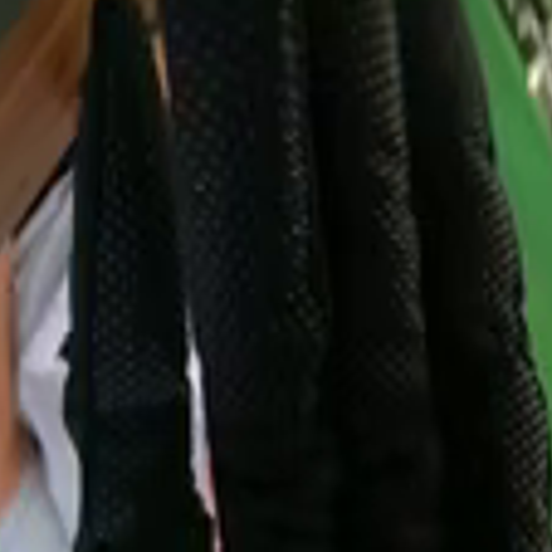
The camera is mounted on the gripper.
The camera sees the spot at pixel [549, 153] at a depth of 4.1 feet.
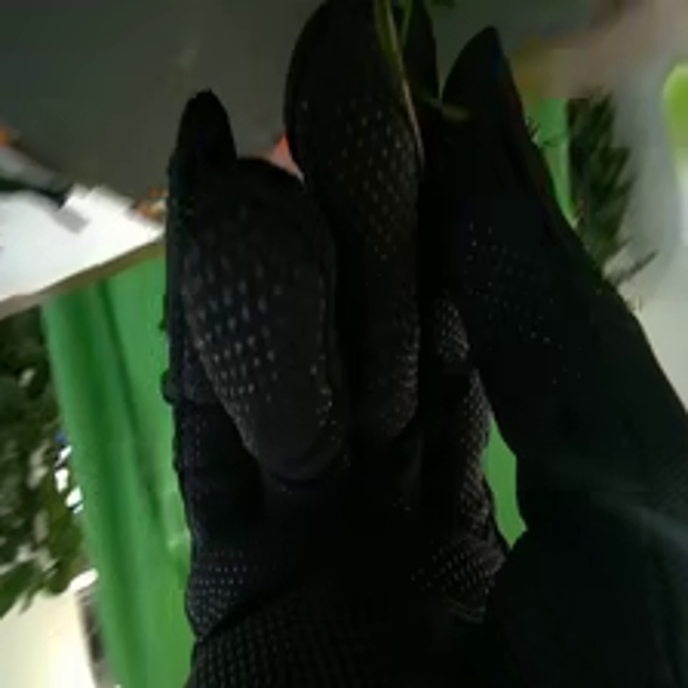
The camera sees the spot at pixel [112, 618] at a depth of 3.4 feet.
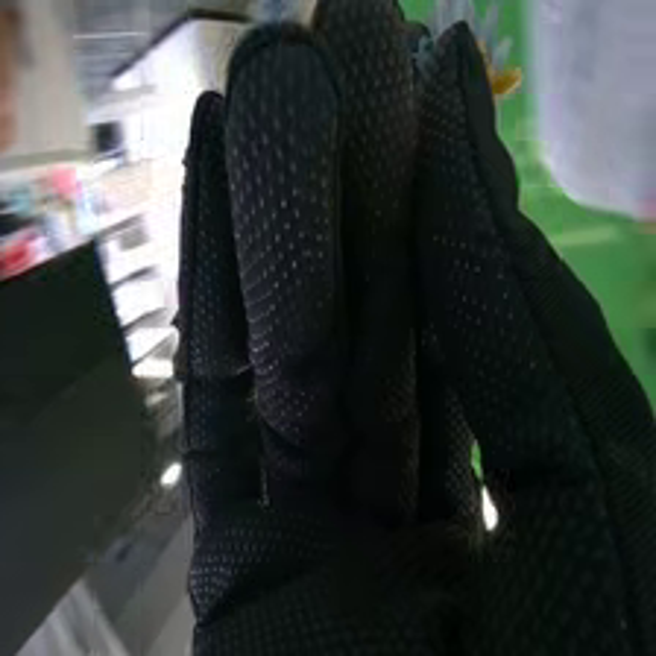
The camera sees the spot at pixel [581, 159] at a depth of 2.0 feet.
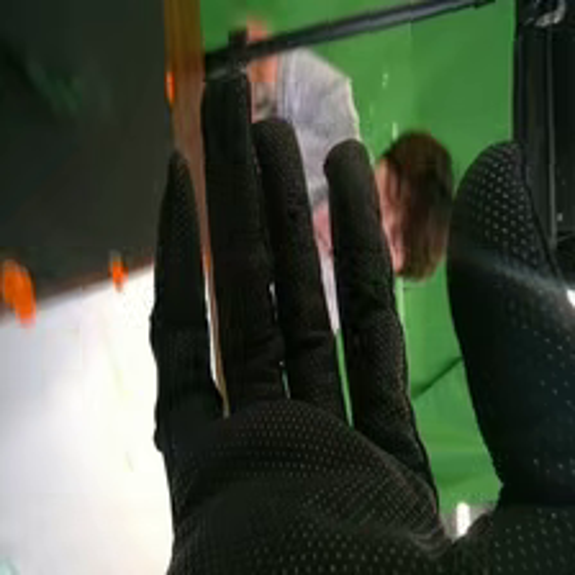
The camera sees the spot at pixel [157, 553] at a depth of 0.9 feet.
